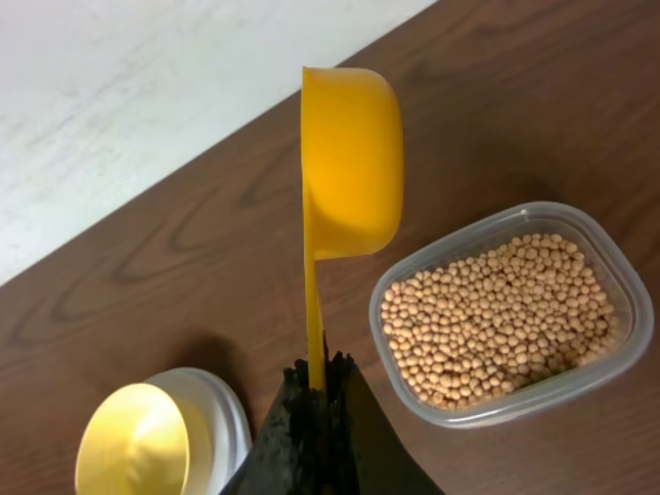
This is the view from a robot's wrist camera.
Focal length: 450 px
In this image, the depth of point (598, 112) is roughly 384 millimetres.
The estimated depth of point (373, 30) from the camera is 509 millimetres.
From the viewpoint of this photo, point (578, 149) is 379 millimetres away.
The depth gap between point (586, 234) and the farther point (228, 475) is 78 millimetres.
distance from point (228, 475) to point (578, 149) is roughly 398 millimetres
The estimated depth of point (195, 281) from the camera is 495 millimetres.
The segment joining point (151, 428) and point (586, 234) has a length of 378 millimetres.
